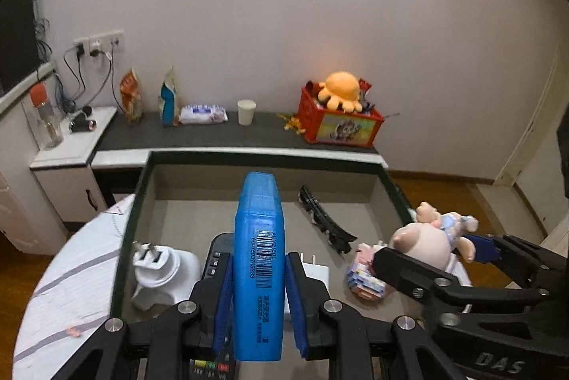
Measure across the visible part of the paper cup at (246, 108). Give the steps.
Real size ≈ 10.6 cm
Opposite edges: (246, 99), (246, 125)
Size in pixels = 125 - 99 = 26 px
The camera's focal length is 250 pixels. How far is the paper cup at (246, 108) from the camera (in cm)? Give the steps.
Distance from the camera = focal length · real size / size in pixels = 250 · 10.6 / 26 = 101.9 cm
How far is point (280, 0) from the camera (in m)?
0.715
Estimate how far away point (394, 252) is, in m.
0.109
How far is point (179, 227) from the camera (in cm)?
24.8
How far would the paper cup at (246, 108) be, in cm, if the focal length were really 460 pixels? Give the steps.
Distance from the camera = focal length · real size / size in pixels = 460 · 10.6 / 26 = 187.5 cm
